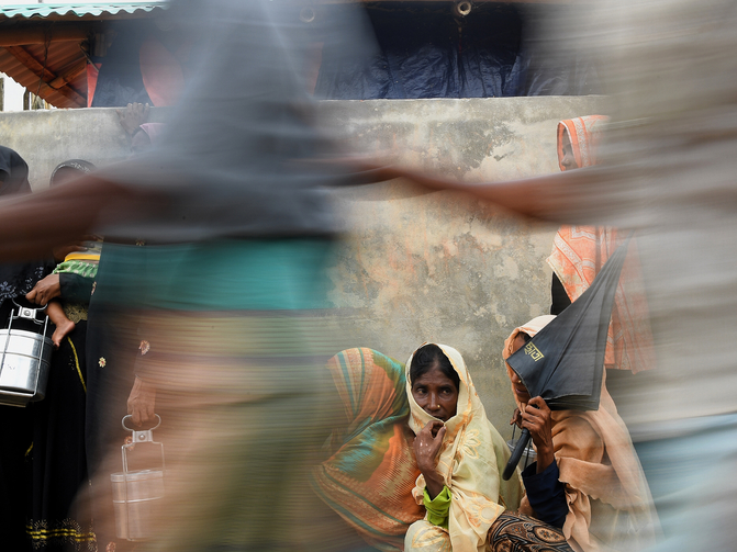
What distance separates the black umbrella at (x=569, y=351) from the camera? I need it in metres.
Its depth is about 2.48 meters.
